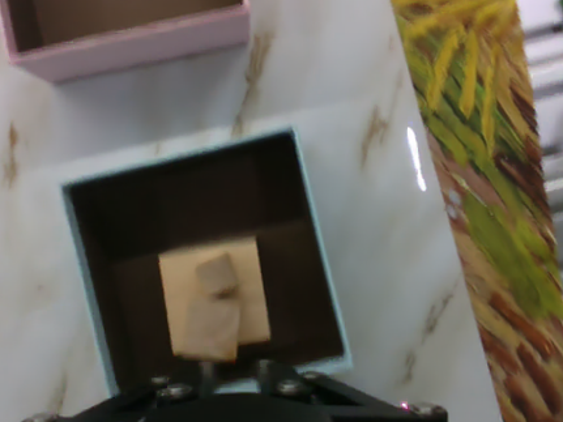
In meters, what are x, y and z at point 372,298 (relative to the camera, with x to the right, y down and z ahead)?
(0.064, 0.061, 0.417)

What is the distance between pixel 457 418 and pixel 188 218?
0.23 meters

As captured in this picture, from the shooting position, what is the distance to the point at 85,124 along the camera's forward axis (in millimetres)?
405

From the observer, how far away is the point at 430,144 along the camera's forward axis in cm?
41.7

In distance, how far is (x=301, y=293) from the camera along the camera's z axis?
41.2cm

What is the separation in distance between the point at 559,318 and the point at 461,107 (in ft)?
0.53

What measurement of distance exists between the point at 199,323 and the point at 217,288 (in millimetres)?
23

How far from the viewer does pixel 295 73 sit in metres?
0.41

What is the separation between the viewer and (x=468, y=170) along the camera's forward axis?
0.42 meters

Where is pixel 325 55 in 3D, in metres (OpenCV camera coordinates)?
(0.031, -0.108, 0.412)

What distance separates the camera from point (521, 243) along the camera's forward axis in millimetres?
421

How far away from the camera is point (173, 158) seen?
1.127ft

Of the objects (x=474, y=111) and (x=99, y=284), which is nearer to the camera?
(x=99, y=284)

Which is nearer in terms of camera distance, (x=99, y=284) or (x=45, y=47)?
(x=99, y=284)

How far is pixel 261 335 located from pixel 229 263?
0.05 metres

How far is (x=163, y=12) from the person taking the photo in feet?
1.33

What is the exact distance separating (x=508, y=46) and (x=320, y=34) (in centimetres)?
12.9

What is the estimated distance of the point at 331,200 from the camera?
41.4 centimetres

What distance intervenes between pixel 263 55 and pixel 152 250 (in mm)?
156

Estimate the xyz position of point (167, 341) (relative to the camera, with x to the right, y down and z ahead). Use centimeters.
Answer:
(-7.9, 9.1, 40.8)
